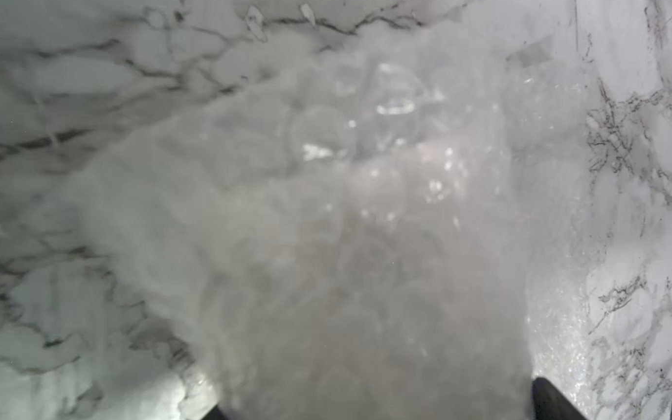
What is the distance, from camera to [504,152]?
16.2cm

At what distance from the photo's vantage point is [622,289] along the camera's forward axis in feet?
0.83

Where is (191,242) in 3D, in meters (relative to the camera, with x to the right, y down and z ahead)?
(-0.042, 0.009, 0.105)

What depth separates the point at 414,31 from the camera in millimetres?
128

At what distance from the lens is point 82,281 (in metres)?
0.10

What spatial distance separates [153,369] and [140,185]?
5.1 cm

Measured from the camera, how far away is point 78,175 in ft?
0.30

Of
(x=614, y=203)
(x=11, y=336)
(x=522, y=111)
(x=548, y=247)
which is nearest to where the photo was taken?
(x=11, y=336)

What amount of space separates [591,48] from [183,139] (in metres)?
0.23

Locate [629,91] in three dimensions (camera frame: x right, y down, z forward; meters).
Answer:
(0.219, -0.083, 0.215)

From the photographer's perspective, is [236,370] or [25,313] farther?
[236,370]

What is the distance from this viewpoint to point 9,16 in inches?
3.27

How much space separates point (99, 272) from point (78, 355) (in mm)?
21

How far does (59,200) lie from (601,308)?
1.078 ft

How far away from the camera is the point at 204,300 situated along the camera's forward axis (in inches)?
4.29

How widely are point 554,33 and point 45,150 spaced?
0.22m

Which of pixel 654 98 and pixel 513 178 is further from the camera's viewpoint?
pixel 654 98

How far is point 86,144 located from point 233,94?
3.8 cm

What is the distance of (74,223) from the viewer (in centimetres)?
9.3

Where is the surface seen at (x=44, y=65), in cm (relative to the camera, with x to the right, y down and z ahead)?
(-6.6, -3.1, 8.6)

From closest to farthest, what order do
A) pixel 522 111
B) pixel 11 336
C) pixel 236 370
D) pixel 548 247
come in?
pixel 11 336 → pixel 236 370 → pixel 522 111 → pixel 548 247

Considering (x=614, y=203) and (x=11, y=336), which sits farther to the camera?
(x=614, y=203)

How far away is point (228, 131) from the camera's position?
0.10 m
